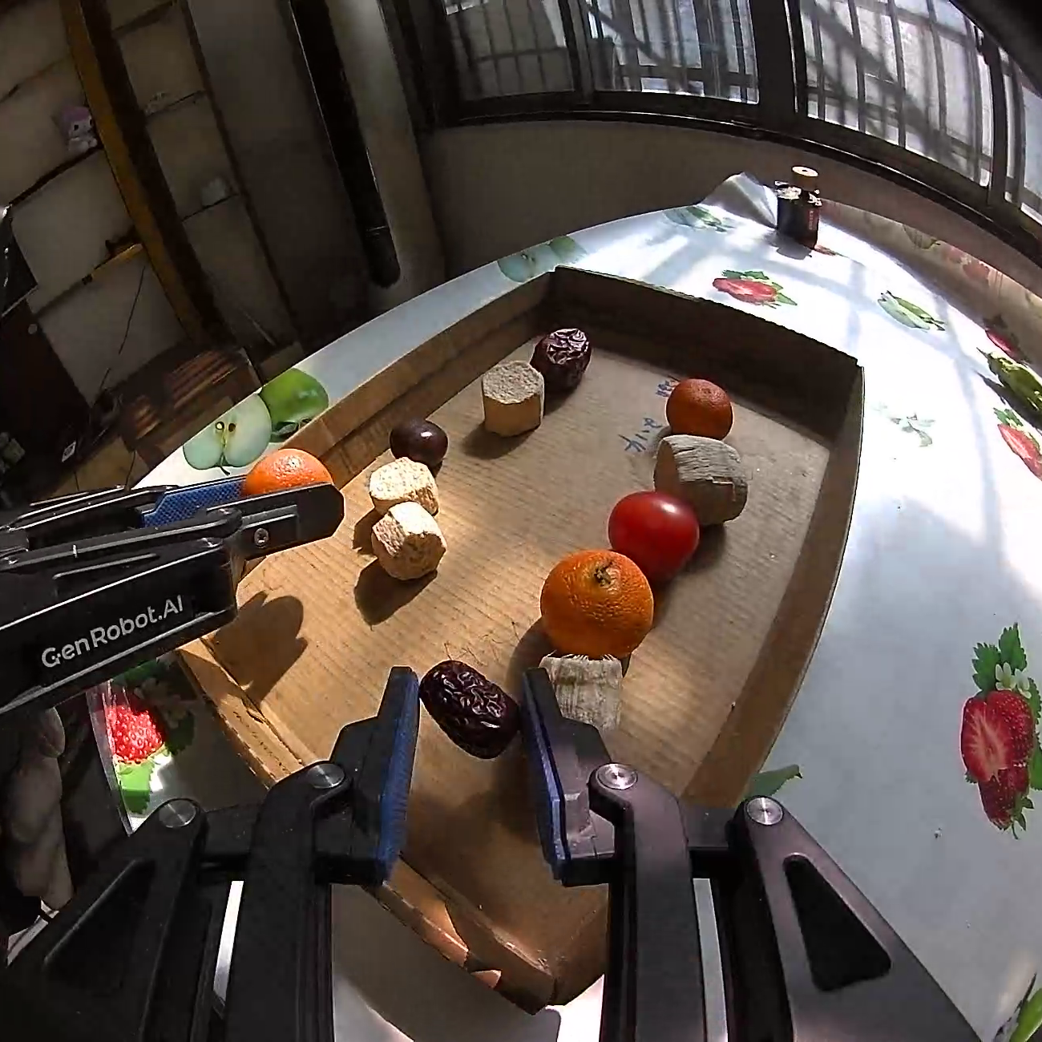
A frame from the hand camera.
> In physical terms, which is narrower: the pale cork-like chunk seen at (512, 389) or the dark wrinkled date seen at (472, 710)?
[a] the dark wrinkled date [b] the pale cork-like chunk
a
> Is the pale cork-like chunk farther from the camera or closer to it than the dark wrinkled date?
[a] farther [b] closer
a
> Is the orange seen at (597, 599) farther from or closer to the camera than the pale cork-like chunk? State which.
[a] farther [b] closer
b
